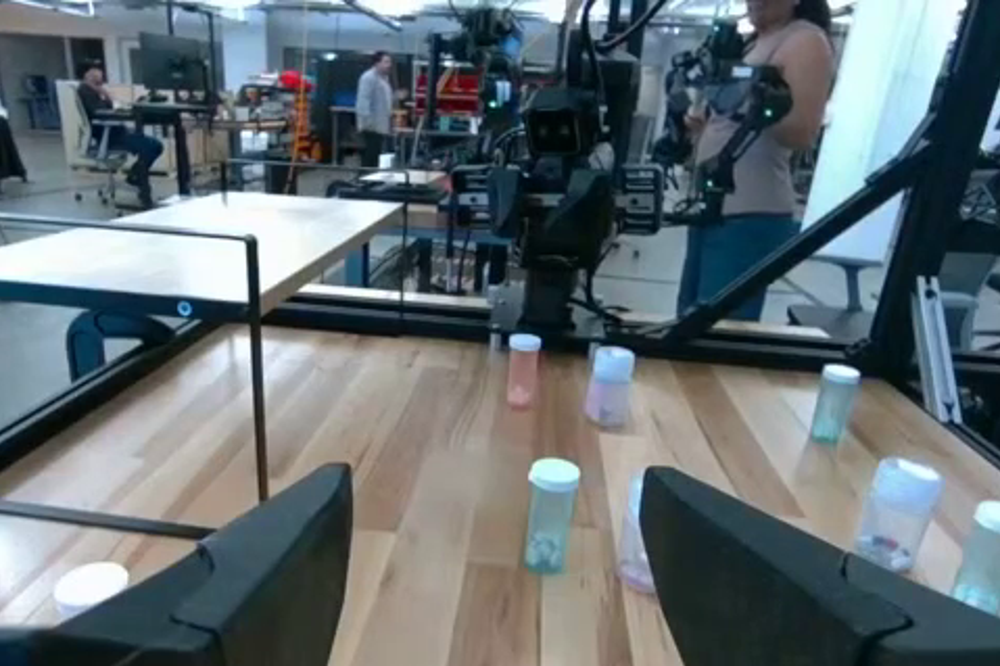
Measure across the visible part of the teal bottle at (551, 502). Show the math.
Actual size ≈ 6.5 cm
Endpoints: (547, 573), (555, 459)
Size in the image = √((555 - 547)² + (573 - 459)²) = 114 px
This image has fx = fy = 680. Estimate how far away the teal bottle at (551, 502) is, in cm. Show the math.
Distance = focal length × actual size / size in the image = 680 × 6.5 / 114 = 38.8 cm
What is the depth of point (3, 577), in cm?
35.0
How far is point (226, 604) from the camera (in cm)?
6.2
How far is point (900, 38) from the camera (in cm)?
198.6
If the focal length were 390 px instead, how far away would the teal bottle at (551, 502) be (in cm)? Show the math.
Distance = focal length × actual size / size in the image = 390 × 6.5 / 114 = 22.2 cm
